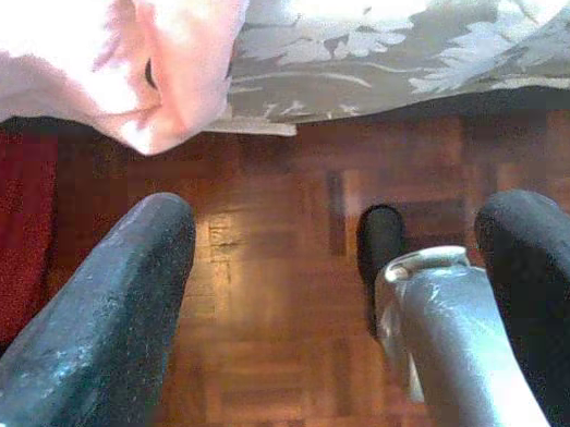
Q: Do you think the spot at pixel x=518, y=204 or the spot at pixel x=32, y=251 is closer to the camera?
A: the spot at pixel x=518, y=204
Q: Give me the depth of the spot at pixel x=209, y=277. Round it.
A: approx. 69 cm
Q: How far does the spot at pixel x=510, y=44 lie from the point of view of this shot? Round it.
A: approx. 27 cm
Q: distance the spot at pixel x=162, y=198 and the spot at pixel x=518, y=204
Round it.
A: approx. 7 cm
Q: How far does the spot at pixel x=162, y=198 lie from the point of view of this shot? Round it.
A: approx. 10 cm
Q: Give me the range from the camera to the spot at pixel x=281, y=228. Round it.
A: approx. 67 cm
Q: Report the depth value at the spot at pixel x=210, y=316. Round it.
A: approx. 69 cm
